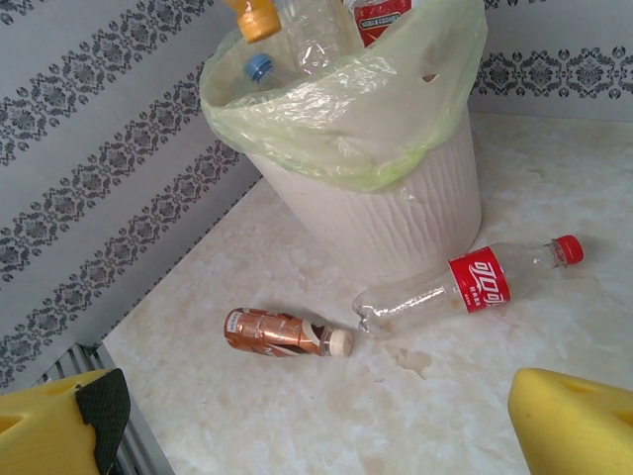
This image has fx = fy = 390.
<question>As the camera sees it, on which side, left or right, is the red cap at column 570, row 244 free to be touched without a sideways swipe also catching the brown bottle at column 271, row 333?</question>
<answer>right</answer>
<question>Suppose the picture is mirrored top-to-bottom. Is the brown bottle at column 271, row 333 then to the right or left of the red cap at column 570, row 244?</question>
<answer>left</answer>
